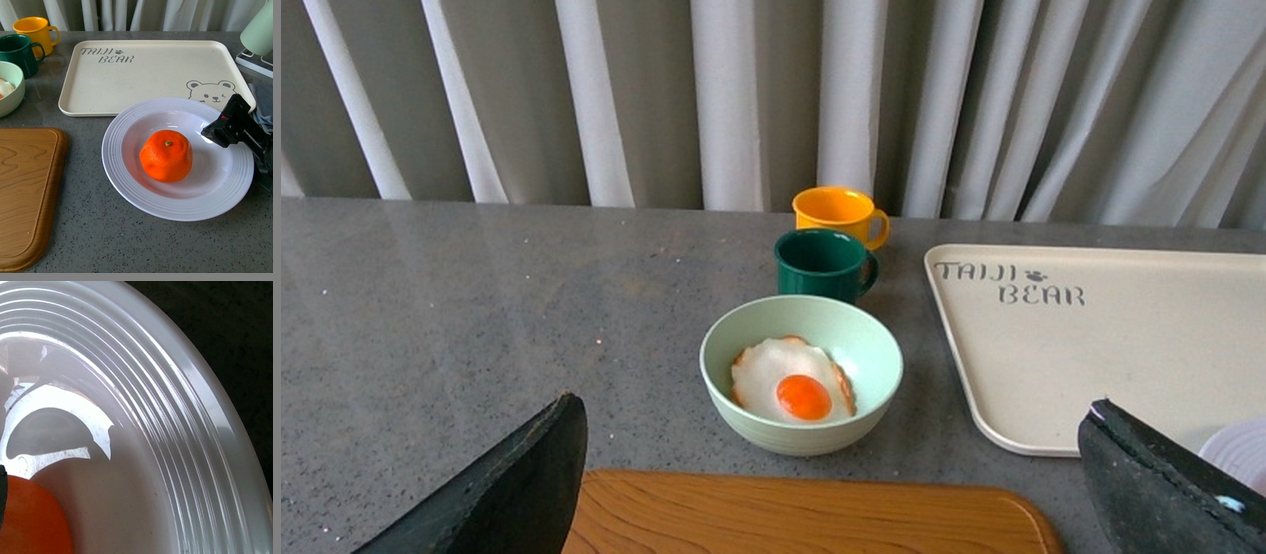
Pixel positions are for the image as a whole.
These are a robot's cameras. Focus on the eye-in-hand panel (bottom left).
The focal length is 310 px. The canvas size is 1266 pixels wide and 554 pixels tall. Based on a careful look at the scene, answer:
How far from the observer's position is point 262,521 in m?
0.074

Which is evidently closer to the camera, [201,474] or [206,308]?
[201,474]

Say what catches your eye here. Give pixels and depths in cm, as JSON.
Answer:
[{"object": "orange", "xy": [37, 539], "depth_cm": 12.4}, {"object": "white plate", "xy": [175, 411], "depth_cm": 8.6}, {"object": "dark speckled countertop", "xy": [269, 316], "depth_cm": 10.2}]

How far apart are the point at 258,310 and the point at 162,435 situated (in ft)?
0.174

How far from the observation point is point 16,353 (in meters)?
0.133

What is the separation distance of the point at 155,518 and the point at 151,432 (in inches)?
1.79

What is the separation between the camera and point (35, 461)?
15.9 centimetres

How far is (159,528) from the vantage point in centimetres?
12.3

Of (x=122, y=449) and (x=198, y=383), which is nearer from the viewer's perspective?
(x=198, y=383)

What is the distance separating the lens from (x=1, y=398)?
158 millimetres

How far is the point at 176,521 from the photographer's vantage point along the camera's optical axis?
0.092 m

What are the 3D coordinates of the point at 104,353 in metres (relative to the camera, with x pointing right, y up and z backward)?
(-0.010, 0.020, -0.099)

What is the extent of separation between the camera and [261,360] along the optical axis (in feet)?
0.342

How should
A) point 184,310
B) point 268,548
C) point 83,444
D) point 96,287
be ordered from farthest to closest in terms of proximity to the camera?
point 83,444 → point 184,310 → point 96,287 → point 268,548

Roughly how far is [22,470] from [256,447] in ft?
0.385

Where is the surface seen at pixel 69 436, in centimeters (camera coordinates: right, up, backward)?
(-3.2, -0.9, -14.5)

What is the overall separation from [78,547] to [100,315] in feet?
0.348

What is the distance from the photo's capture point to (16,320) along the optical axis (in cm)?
12.1
